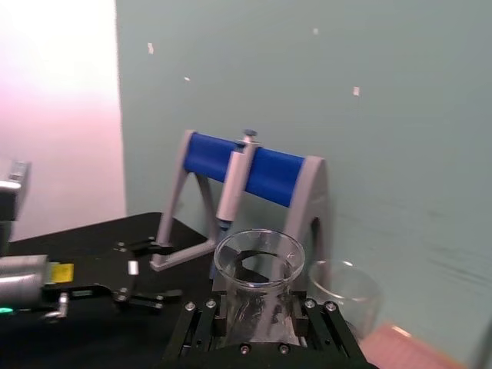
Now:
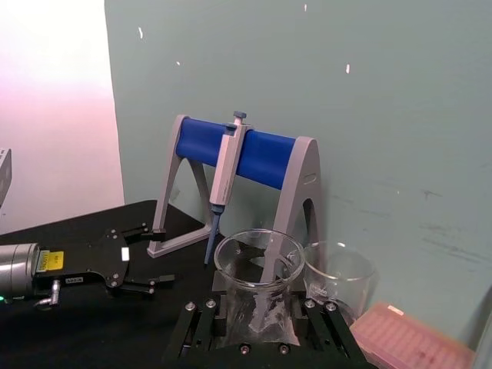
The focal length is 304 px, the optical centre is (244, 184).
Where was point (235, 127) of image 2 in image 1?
[245, 145]
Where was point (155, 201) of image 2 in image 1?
[160, 214]
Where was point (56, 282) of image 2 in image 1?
[64, 295]
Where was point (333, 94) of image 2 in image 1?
[341, 115]
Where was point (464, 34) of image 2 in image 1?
[471, 63]
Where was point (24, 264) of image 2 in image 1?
[35, 275]
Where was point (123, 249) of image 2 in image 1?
[129, 262]
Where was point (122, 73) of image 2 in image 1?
[130, 86]
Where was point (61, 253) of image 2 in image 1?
[71, 265]
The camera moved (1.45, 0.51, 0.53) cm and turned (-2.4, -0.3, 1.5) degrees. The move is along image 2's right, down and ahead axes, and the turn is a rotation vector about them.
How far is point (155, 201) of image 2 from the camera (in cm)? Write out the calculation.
Match in image 1: (160, 214)
Lens distortion: small
With the camera's turn undone = (160, 214) rotated by (2.4, 0.3, -1.5) degrees = (163, 203)
Disparity in x = 163 - 155 = 8 px, too small to triangulate
Estimated depth ≈ 85.7 cm
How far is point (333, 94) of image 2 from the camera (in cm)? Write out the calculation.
Match in image 1: (341, 115)
Lens distortion: small
With the camera's turn undone = (341, 115) rotated by (2.4, 0.3, -1.5) degrees = (342, 99)
Disparity in x = 342 - 333 = 9 px, too small to triangulate
Estimated depth ≈ 42.9 cm
